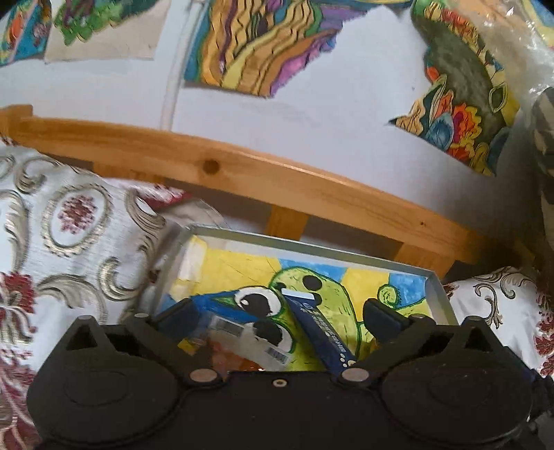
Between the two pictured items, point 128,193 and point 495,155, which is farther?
point 495,155

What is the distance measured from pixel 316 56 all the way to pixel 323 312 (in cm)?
31.6

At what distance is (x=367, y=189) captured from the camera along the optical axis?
0.297 metres

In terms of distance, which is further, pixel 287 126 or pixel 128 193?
pixel 287 126

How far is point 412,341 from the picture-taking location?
0.074 meters

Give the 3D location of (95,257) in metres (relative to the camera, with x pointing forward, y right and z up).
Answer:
(0.185, -0.161, -0.017)

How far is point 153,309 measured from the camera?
208 mm

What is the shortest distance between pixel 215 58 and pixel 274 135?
13.5 centimetres

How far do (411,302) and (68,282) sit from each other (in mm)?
396

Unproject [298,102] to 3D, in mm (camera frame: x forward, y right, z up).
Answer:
(305, 24, 177)

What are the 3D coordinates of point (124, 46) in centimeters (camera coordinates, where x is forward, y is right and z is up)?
(24.4, -22.4, 27.7)

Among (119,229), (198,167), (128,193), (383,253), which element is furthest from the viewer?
(383,253)

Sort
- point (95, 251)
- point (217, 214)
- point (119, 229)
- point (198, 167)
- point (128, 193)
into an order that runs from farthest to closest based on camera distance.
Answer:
point (217, 214), point (198, 167), point (128, 193), point (119, 229), point (95, 251)

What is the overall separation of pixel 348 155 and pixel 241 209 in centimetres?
16.6

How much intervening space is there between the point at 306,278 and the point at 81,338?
0.863 ft

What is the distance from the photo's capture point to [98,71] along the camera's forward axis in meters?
0.258

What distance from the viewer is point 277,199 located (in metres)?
0.305

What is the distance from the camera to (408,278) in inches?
13.25

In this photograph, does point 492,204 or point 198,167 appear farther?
point 492,204

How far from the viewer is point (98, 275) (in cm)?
18.2

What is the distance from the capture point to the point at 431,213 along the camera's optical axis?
31.1cm

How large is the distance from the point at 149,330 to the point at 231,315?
17.8cm

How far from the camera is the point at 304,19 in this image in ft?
0.791
